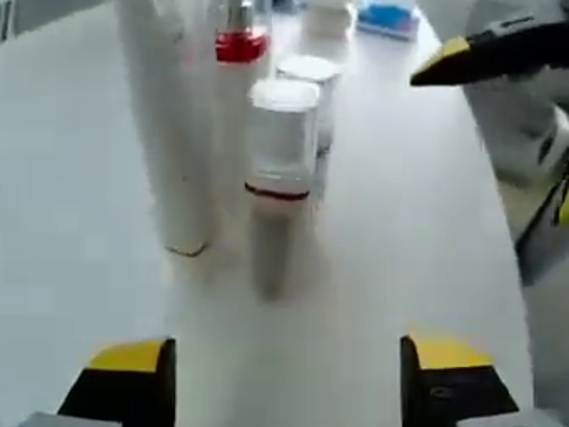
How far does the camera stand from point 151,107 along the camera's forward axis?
0.124m

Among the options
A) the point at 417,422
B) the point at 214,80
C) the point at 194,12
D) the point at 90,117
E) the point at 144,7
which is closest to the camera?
the point at 417,422

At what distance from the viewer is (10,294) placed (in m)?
0.181

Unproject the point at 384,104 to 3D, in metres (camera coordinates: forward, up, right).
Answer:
(0.426, 0.138, 0.129)

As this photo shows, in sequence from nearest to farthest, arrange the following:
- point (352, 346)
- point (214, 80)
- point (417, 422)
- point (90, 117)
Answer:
point (417, 422) → point (214, 80) → point (352, 346) → point (90, 117)

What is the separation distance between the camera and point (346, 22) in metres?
0.670

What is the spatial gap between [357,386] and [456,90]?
49.7cm

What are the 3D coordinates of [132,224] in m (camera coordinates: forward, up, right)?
(0.242, -0.009, -0.111)

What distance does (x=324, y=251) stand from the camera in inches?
9.40

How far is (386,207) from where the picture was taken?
0.907 feet

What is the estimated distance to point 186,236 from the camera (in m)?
0.176

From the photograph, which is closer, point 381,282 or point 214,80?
point 214,80

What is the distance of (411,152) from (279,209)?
23.7cm

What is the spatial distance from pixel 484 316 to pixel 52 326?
27.3 cm

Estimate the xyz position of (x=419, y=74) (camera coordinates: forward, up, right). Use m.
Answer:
(0.208, 0.090, 0.090)

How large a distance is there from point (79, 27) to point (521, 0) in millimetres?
2192

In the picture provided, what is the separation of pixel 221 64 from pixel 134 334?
15.3 cm

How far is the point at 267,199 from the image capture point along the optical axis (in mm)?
151

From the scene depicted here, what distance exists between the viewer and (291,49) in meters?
0.578

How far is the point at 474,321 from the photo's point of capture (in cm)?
19.9

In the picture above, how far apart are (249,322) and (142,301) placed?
6.6 centimetres

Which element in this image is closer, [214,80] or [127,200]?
[214,80]
